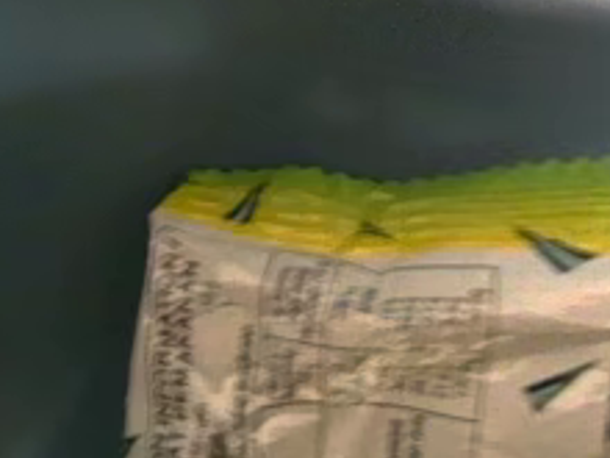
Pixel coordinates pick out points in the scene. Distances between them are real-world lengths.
distance the spot at (x=34, y=115) to the spot at (x=262, y=437): 3.8 cm.
range the yellow-green wrapper at (x=389, y=423) to the spot at (x=345, y=303): 1.2 cm.
